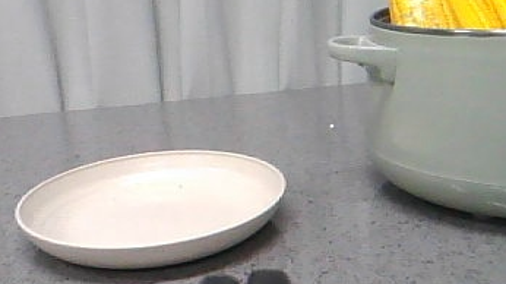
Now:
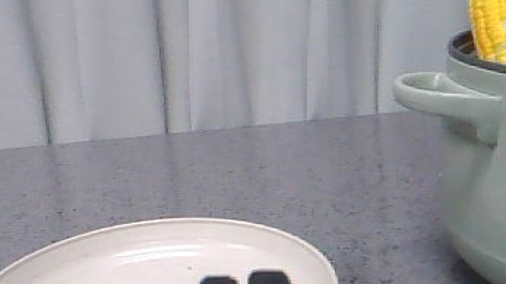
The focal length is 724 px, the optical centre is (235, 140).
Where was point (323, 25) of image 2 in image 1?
[293, 10]
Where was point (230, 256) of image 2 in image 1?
[209, 176]
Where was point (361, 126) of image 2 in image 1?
[324, 94]
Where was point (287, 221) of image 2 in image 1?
[256, 158]
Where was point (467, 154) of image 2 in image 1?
[378, 92]
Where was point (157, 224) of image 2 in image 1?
[155, 155]
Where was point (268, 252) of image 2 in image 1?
[238, 172]
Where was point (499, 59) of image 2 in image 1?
[403, 24]
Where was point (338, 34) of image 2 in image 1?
[306, 18]
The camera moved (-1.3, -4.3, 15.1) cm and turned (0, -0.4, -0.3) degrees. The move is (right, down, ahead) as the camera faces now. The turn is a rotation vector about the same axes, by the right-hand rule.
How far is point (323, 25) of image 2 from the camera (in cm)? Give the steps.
Same point in image 1: (293, 10)
Lens distortion: small
With the camera's turn undone = (293, 10) rotated by (0, 0.4, 0.3) degrees = (299, 10)
Shift in x = 299 - 323 = -24 px
Pixels from centre = 299 - 235 = 64 px
Depth = (focal length * move right - pixels from centre * move ahead) / shift = (724 * (-1.3) - 64 * 15.1) / (-24) = (-941.2 - 966.4) / (-24) = -1907.6 / (-24) = 79.5 cm
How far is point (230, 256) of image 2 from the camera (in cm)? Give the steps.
Same point in image 1: (209, 176)
Lens distortion: small
With the camera's turn undone = (209, 176) rotated by (0, 0.4, 0.3) degrees = (214, 176)
Shift in y = 176 - 256 = -80 px
Pixels from centre = 176 - 140 = 36 px
Depth = (focal length * move down - pixels from centre * move ahead) / shift = (724 * (-4.3) - 36 * 15.1) / (-80) = (-3113.2 - 543.6) / (-80) = -3656.8 / (-80) = 45.7 cm
